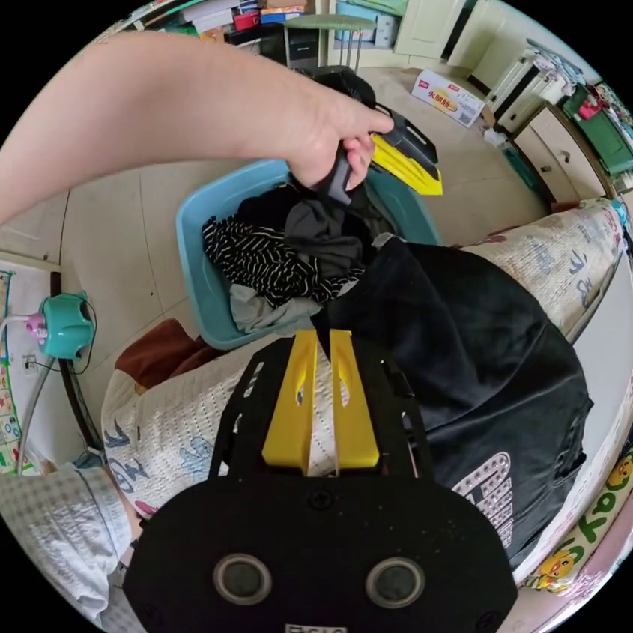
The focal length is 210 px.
* **measured depth of point (x=483, y=457) (centimeters):** 20.3
* **depth reading for point (x=381, y=216) (centimeters):** 64.7
* **point (x=452, y=411) z-depth (centimeters):** 20.4
